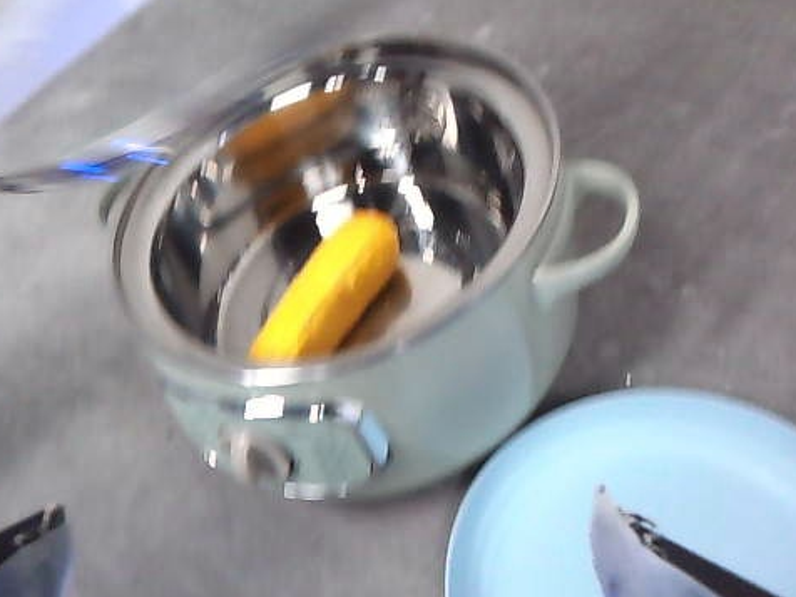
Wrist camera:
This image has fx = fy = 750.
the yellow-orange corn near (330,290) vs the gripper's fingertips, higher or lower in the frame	higher
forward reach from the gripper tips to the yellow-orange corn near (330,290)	28.9 centimeters
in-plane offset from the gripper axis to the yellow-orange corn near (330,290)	left 0.3 centimeters, then down 3.1 centimeters
